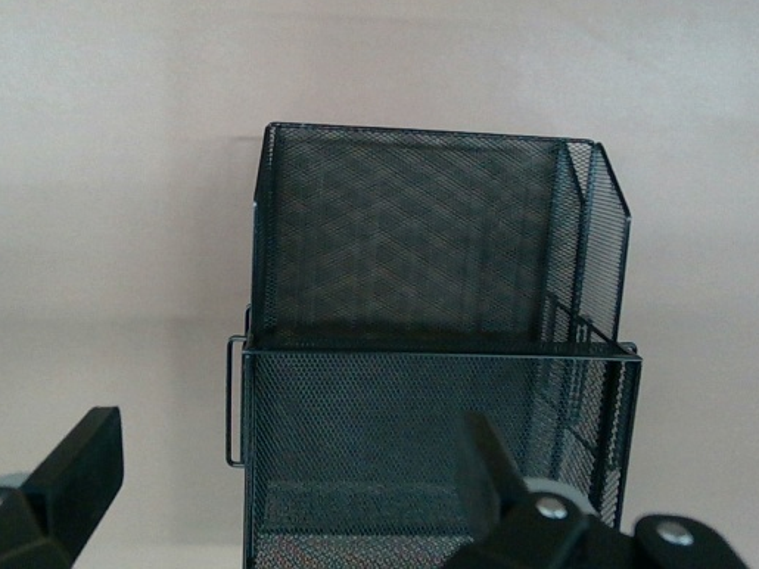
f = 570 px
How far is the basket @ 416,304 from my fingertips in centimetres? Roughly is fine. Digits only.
34
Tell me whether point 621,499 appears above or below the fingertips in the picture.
below
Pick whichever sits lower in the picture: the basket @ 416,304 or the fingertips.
the fingertips
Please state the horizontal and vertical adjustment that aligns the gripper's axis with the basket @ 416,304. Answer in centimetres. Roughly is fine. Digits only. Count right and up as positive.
9, -5
